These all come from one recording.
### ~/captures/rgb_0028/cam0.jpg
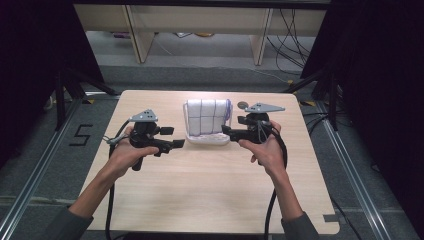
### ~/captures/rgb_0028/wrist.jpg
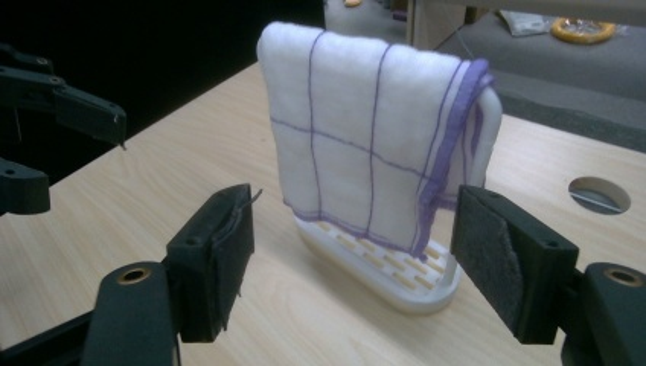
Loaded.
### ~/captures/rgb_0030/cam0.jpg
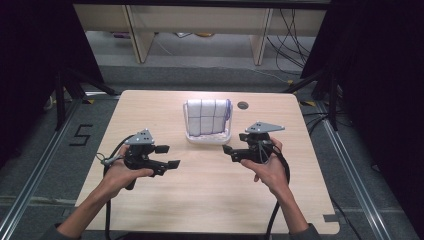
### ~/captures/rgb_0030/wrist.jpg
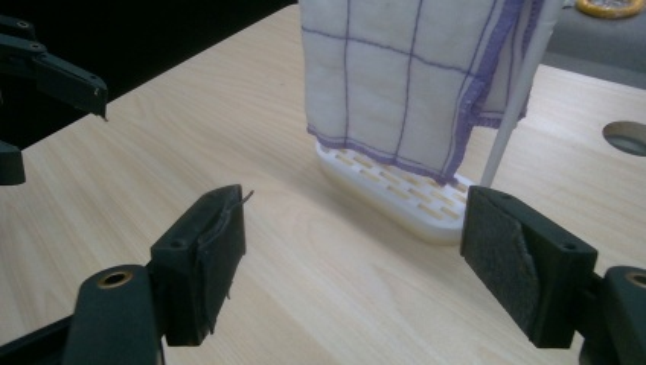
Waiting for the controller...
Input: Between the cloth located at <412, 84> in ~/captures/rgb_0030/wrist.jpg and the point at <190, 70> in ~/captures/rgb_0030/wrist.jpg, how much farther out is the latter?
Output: 29.3 centimetres
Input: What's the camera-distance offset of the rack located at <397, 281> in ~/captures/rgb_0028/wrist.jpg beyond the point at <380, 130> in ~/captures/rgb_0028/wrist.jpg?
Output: 8.2 centimetres
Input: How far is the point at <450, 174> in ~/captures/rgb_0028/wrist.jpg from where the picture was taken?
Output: 17.9 centimetres
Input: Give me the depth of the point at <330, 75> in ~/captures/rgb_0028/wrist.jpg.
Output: 18.1 centimetres
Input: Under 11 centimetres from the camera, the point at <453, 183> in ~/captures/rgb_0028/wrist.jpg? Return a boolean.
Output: False
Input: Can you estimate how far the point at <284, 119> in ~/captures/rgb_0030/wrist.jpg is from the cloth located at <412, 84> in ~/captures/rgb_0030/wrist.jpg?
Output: 21.7 centimetres
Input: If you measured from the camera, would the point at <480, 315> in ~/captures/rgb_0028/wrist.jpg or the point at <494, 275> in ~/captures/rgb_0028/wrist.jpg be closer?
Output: The point at <494, 275> in ~/captures/rgb_0028/wrist.jpg
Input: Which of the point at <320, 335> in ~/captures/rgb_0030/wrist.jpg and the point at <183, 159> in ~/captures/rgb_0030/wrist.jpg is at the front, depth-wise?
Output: The point at <320, 335> in ~/captures/rgb_0030/wrist.jpg
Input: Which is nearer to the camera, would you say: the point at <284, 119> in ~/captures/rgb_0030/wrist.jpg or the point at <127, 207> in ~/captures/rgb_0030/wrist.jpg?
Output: The point at <127, 207> in ~/captures/rgb_0030/wrist.jpg
